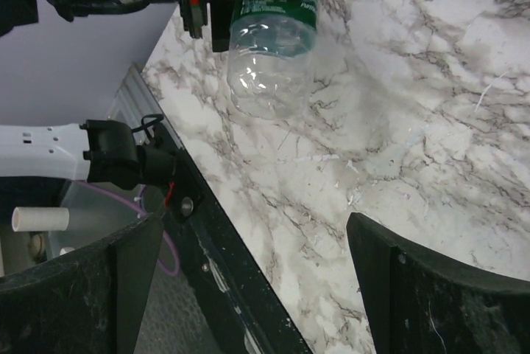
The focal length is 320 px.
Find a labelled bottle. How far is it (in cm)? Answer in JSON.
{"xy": [270, 75], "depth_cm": 23.2}
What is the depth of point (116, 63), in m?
0.672
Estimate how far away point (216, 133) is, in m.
0.496
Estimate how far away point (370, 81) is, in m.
0.347
